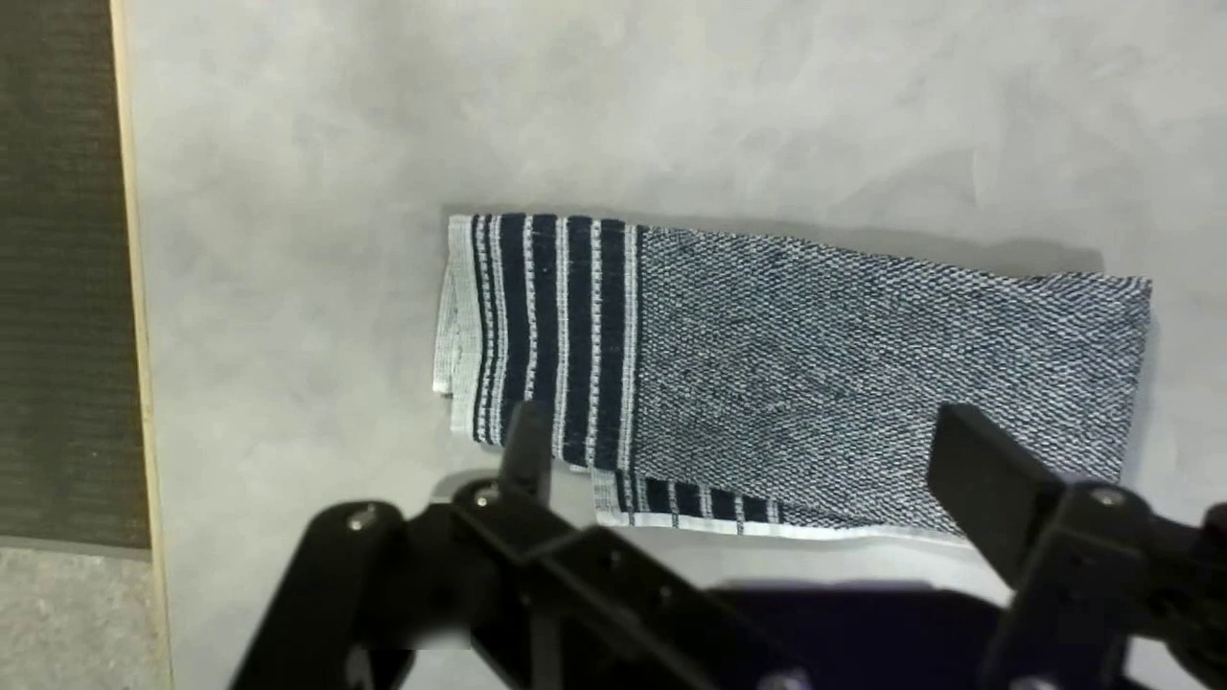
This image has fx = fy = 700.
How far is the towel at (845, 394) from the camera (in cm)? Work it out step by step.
Actual size ≈ 40.3 cm
Opposite edges: (435, 353), (1132, 423)
Size in pixels = sqrt((1132 - 435)^2 + (423 - 353)^2) = 701 px
Distance from the camera = focal length * actual size / size in pixels = 700 * 40.3 / 701 = 40.2 cm
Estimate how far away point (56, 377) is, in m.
1.241
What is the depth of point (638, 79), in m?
0.405
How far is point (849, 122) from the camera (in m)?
0.392
